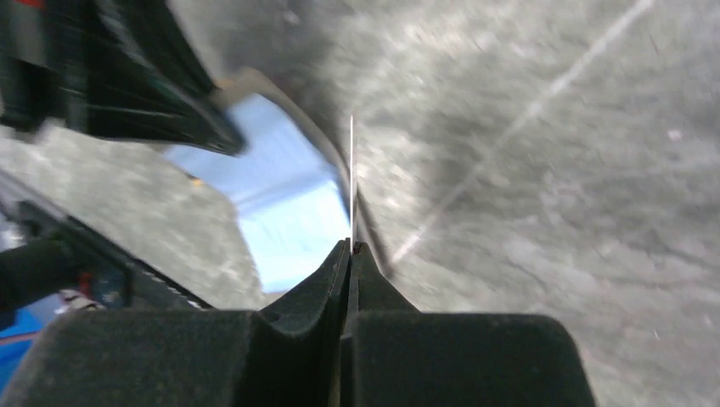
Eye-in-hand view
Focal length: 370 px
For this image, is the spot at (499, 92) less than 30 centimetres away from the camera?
Yes
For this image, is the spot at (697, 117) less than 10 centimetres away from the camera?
No
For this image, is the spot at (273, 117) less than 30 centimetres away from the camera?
Yes
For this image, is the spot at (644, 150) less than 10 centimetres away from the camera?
No
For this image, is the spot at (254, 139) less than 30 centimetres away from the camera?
Yes
